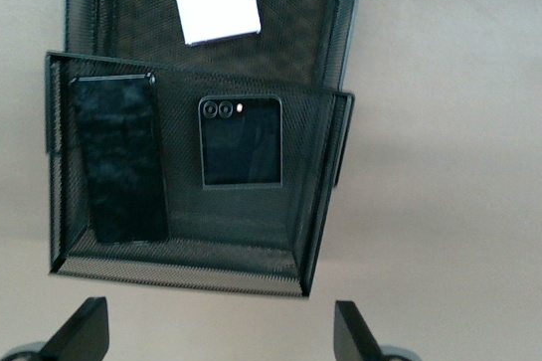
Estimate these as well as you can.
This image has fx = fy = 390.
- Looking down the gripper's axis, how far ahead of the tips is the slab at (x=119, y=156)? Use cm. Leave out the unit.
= 18.7
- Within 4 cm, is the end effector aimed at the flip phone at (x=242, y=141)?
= No.
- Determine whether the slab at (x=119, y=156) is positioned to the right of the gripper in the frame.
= No.
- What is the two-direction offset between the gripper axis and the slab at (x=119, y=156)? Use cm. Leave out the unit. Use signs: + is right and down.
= [-10.4, -5.0]
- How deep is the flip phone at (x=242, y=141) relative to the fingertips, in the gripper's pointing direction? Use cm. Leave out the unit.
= 18.5
